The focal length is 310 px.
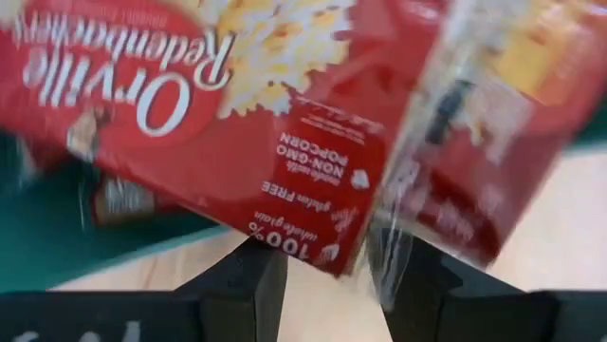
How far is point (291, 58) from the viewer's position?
0.07 meters

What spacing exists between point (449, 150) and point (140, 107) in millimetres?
81

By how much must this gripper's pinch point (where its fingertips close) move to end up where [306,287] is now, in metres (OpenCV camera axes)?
(-0.008, 0.048, 0.068)

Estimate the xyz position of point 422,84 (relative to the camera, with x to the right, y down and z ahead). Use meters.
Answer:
(0.028, -0.021, 0.072)

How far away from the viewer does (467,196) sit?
0.08 m

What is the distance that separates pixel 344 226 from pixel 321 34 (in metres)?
0.05

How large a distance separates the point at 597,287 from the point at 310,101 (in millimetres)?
197

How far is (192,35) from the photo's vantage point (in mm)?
81

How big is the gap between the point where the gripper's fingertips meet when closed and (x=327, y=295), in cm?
8.5

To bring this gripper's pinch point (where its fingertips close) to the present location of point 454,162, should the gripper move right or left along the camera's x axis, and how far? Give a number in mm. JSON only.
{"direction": "right", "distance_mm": 27}

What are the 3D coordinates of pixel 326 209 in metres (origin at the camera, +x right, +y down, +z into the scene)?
(0.006, 0.009, 0.075)

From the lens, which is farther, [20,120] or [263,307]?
[20,120]

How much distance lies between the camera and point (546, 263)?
168 mm

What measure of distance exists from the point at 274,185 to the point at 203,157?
2.0 cm

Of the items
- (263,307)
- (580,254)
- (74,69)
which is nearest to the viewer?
(263,307)

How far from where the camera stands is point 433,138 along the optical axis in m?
0.07

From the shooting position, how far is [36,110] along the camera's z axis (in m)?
0.09

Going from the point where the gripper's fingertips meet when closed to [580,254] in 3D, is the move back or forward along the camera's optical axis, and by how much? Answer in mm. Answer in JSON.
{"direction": "forward", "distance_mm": 58}

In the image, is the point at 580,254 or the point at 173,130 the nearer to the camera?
the point at 173,130

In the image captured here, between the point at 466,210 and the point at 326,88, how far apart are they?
4.6 centimetres

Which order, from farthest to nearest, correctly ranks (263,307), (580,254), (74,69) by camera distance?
1. (580,254)
2. (74,69)
3. (263,307)

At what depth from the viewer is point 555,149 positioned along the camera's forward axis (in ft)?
0.24

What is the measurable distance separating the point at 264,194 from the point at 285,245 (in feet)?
0.04

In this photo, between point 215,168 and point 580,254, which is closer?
point 215,168

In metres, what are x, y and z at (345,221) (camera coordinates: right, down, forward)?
(0.010, 0.012, 0.075)

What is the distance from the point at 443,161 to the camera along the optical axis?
7.5 centimetres

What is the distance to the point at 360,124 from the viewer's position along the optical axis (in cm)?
7.3
